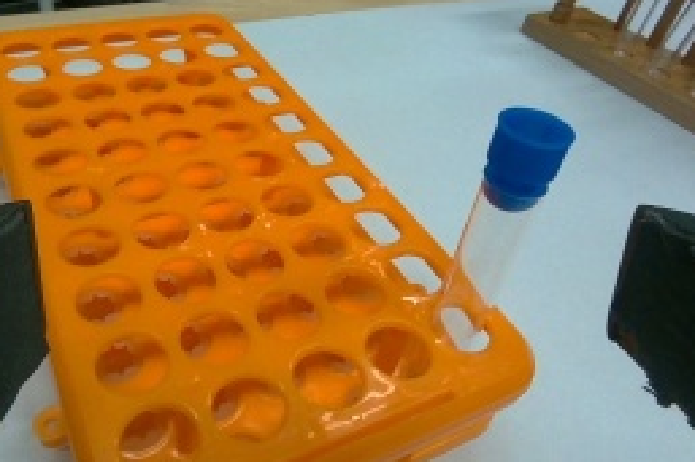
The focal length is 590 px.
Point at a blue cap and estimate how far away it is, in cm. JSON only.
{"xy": [531, 141], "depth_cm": 12.2}
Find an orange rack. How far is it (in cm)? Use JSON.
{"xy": [269, 382], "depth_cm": 14.9}
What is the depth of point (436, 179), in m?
0.306
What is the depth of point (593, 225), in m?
0.289
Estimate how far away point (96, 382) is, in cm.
14.4
